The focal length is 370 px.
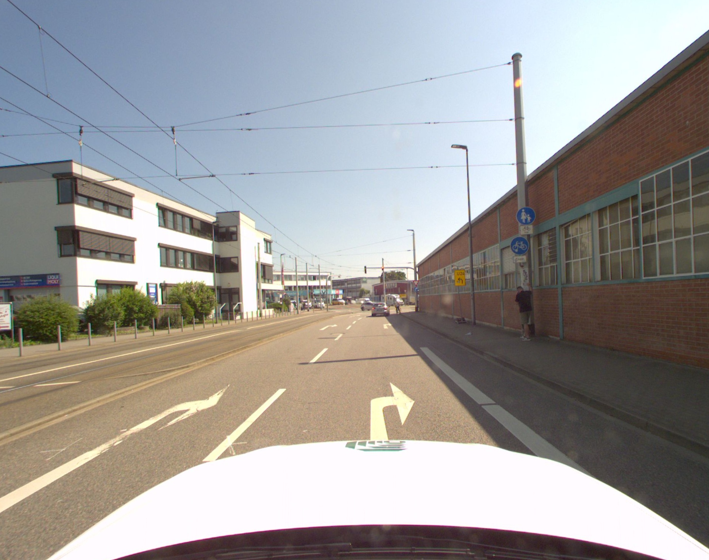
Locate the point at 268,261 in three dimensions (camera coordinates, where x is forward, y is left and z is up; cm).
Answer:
(5345, 1203, 249)

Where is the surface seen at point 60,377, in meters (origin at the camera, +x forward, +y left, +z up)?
(8.30, 6.40, -2.13)

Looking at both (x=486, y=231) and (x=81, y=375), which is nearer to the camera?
(x=81, y=375)

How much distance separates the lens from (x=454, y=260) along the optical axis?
24.5 m

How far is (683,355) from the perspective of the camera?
6216 mm

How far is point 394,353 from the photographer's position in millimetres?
10764

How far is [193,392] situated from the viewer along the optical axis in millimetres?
6704

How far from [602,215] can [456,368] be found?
5241mm

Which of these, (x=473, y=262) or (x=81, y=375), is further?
(x=473, y=262)

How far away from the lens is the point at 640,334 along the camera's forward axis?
23.9 ft

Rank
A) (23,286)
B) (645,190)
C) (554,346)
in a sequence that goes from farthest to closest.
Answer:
1. (23,286)
2. (554,346)
3. (645,190)

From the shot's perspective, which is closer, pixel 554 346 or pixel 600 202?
pixel 600 202

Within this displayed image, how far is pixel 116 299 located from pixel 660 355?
23.6 m

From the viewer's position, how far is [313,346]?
1340 cm

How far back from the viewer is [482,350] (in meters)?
10.1

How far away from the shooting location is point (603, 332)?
851 cm

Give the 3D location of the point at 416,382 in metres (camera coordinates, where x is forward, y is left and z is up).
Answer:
(6.82, -1.19, -1.92)

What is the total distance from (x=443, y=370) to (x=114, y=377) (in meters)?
7.04

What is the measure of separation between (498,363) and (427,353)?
8.04 feet

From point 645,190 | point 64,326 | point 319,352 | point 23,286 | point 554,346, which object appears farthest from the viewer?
point 23,286

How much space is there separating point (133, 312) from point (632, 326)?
26.4 meters

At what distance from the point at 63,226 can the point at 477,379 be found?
94.2 ft

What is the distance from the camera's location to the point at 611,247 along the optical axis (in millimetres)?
8611
